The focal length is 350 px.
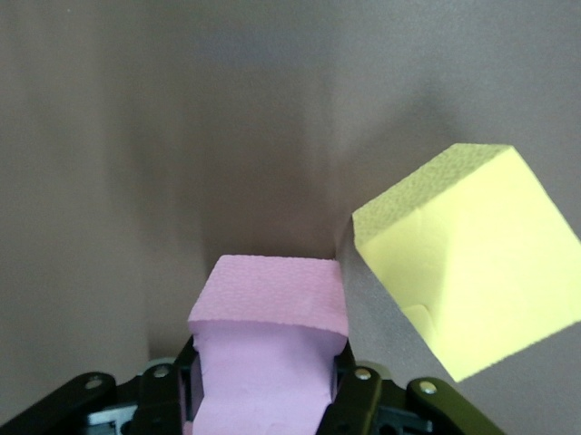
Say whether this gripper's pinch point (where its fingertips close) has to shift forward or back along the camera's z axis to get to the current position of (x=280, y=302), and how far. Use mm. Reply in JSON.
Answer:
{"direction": "back", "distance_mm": 27}

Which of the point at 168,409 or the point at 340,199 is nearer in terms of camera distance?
the point at 168,409

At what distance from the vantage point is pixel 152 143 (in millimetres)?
185

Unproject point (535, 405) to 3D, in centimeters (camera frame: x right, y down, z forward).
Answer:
(12.9, 9.9, 18.7)

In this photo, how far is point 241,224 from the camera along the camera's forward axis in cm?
18.7

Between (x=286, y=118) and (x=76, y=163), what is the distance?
119 millimetres

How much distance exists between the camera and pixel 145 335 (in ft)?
0.692

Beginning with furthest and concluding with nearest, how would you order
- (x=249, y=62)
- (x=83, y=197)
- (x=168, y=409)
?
(x=83, y=197), (x=249, y=62), (x=168, y=409)

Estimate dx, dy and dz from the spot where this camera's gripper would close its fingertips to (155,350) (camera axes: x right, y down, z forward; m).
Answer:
(-0.073, 0.016, 0.048)

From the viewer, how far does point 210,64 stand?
0.564 feet

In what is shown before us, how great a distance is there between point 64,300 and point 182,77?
153mm

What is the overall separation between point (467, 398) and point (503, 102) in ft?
0.507

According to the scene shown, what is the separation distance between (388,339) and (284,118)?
0.129 meters

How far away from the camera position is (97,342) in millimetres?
217

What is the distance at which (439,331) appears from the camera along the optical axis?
125 mm

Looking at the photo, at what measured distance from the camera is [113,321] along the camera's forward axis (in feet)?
0.695

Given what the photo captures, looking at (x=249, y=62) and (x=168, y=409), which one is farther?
(x=249, y=62)

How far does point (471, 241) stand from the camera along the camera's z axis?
117 millimetres

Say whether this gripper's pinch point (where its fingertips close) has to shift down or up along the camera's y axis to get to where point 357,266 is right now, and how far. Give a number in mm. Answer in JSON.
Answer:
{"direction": "up", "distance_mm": 38}

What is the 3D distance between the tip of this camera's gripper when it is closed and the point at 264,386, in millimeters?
30

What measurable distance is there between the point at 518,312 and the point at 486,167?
0.052 metres

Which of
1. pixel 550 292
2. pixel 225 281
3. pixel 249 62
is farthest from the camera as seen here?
pixel 249 62

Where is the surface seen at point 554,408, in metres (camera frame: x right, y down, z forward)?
(0.138, 0.099, 0.185)

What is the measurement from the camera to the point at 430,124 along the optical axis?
0.164 meters

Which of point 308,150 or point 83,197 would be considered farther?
point 83,197

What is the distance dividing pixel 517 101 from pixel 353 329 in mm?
137

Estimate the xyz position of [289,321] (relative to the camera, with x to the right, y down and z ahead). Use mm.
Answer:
(-2, 36, 126)
